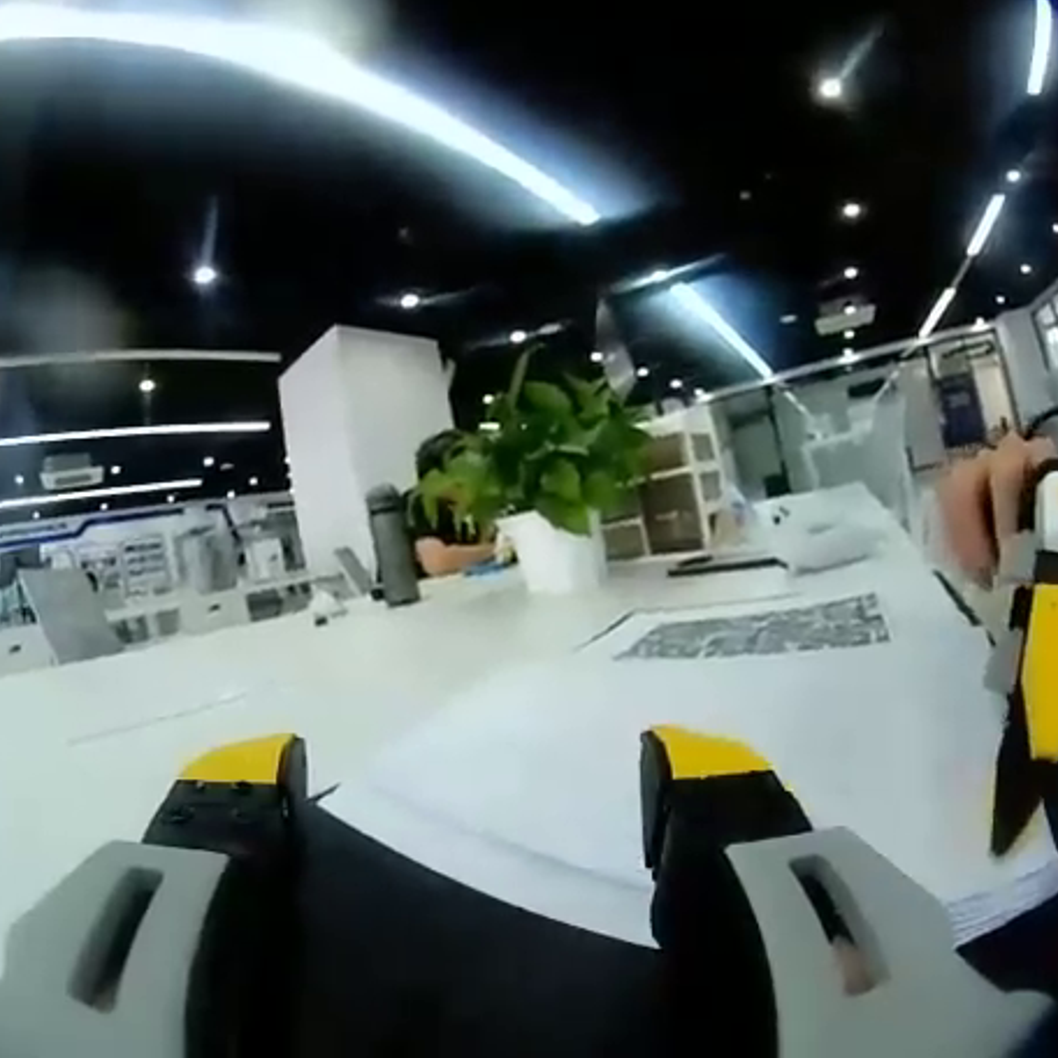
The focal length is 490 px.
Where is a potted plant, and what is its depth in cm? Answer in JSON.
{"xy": [546, 467], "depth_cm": 67.6}
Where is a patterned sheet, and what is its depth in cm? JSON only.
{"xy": [750, 632], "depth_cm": 31.3}
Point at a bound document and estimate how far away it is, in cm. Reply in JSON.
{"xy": [625, 757], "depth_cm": 20.3}
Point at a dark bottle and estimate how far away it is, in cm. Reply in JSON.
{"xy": [390, 537], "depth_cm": 95.8}
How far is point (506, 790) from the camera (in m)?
0.20
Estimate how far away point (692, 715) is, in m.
0.22
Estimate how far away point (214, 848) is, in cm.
6.1
